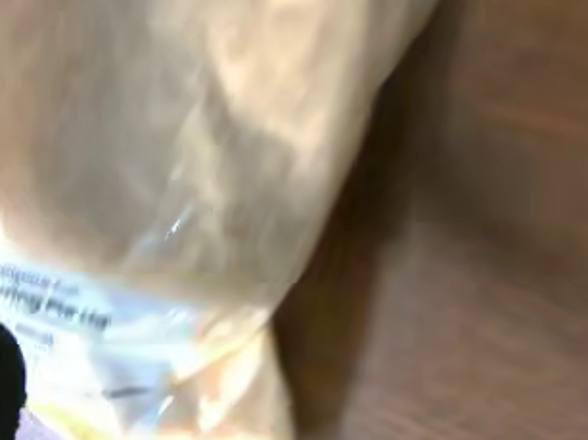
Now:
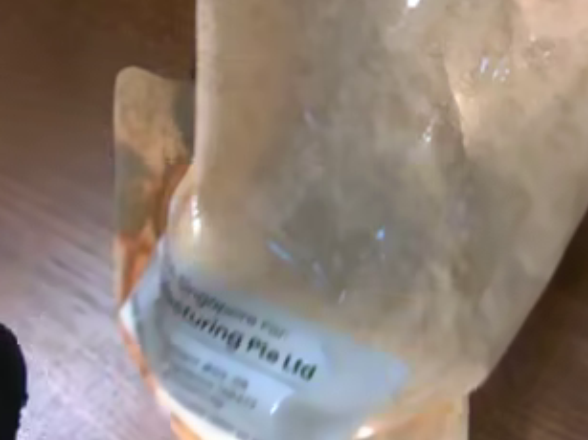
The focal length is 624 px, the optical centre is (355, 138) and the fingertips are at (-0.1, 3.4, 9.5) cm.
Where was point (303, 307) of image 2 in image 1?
[89, 266]
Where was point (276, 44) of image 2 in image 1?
[43, 45]
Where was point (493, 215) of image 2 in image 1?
[260, 168]
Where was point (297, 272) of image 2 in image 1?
[80, 236]
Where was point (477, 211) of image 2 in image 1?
[246, 166]
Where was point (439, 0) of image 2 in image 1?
out of view
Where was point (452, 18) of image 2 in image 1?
out of view
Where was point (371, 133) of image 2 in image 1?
[144, 110]
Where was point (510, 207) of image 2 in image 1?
[275, 159]
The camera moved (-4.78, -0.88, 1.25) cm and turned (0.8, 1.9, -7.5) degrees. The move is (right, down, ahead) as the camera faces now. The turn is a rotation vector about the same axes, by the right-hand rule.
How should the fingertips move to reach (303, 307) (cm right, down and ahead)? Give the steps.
Match in image 1: (89, 266)
Lens distortion: small
Corrected for the turn = (89, 266) rotated by (-0.8, -1.9, 7.5) degrees = (48, 239)
Disparity in x = 48 − 303 = -255 px
Pixels from centre = 48 − 355 = -307 px
Depth = (focal length × move right − pixels from centre × move ahead) ÷ disparity = (624 × (-4.78) − (-307) × 1.25) ÷ (-255) = (-2982.72 − (-383.75)) ÷ (-255) = -2598.97 ÷ (-255) = 10.2 cm
Right of the camera = (x − centre x) × depth ÷ focal length = (303 − 355) × 10.2 ÷ 624 = -0.8 cm
Down from the camera = (y − centre y) × depth ÷ focal length = (307 − 138) × 10.2 ÷ 624 = 2.8 cm
Offset = (right, down, depth) − fingertips = (-0.8, 2.8, 10.2) − (-0.1, 3.4, 9.5) = (-0.7, -0.6, 0.7) cm
Is that point where the fingertips would close? maybe
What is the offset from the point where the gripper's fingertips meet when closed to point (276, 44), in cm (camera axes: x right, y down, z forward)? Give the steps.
Match in image 1: (43, 45)
Lens distortion: small
Corrected for the turn = (43, 45) rotated by (-0.8, -1.9, 7.5) degrees = (32, 11)
Disparity in x = 32 − 276 = -244 px
Pixels from centre = 32 − 355 = -323 px
Depth = (focal length × move right − pixels from centre × move ahead) ÷ disparity = (624 × (-4.78) − (-323) × 1.25) ÷ (-244) = (-2982.72 − (-403.75)) ÷ (-244) = -2578.97 ÷ (-244) = 10.6 cm
Right of the camera = (x − centre x) × depth ÷ focal length = (276 − 355) × 10.6 ÷ 624 = -1.3 cm
Down from the camera = (y − centre y) × depth ÷ focal length = (44 − 138) × 10.6 ÷ 624 = -1.6 cm
Offset = (right, down, depth) − fingertips = (-1.3, -1.6, 10.6) − (-0.1, 3.4, 9.5) = (-1.2, -5.0, 1.1) cm
Is that point where the fingertips would close? no
